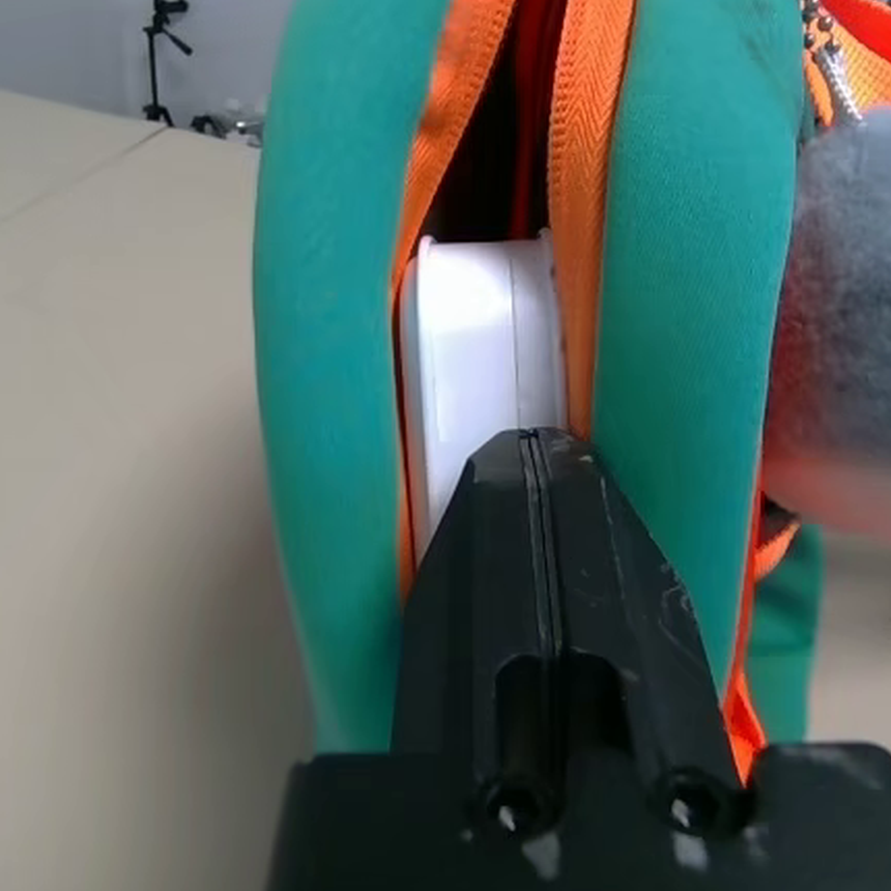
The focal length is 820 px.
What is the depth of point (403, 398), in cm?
12.8
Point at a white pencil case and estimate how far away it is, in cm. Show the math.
Location: (477, 345)
Endpoints: (406, 398), (563, 386)
Apparent span = √((563 − 406)² + (398 − 386)²) = 157 px
True span ≈ 2.4 cm
Depth = focal length × true span / apparent span = 820 × 2.4 / 157 = 12.5 cm
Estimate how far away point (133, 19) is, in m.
2.281
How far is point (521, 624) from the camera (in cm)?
7.9
